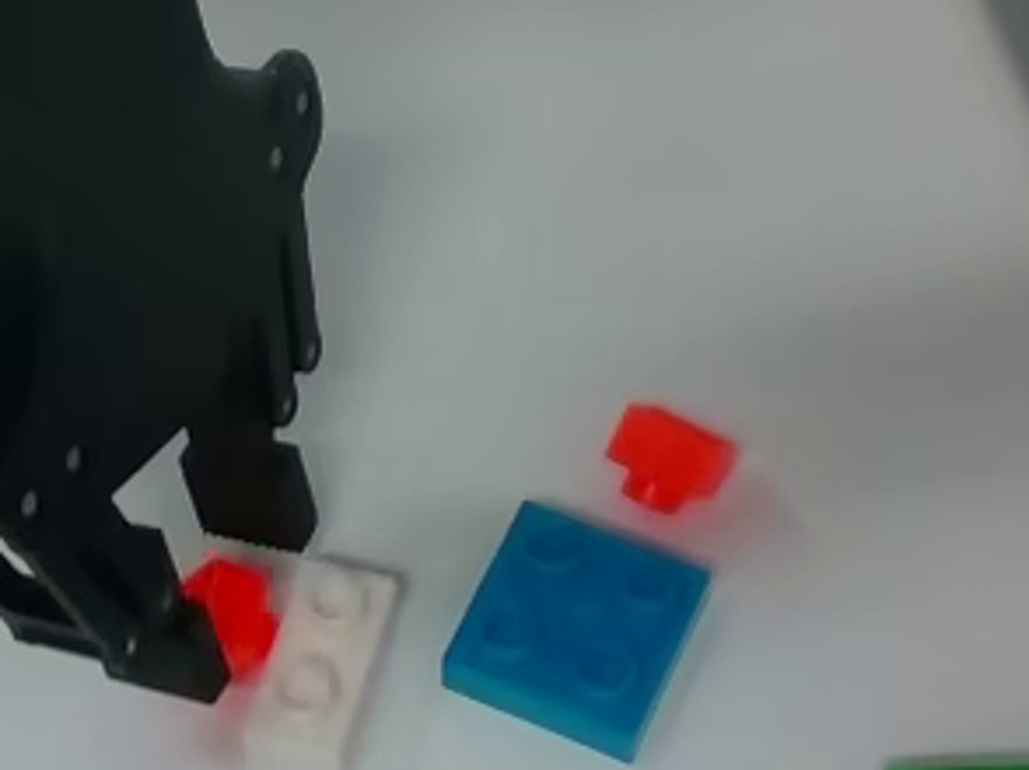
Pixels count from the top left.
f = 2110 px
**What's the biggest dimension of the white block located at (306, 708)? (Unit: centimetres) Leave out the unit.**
3.3

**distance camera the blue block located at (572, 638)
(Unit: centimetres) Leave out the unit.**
31.6

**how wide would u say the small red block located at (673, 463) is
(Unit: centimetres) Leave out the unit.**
1.8

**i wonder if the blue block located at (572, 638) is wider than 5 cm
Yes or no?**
no

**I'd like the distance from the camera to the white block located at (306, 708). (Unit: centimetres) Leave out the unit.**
32.1

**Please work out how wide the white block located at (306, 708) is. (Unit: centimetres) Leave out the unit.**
1.6

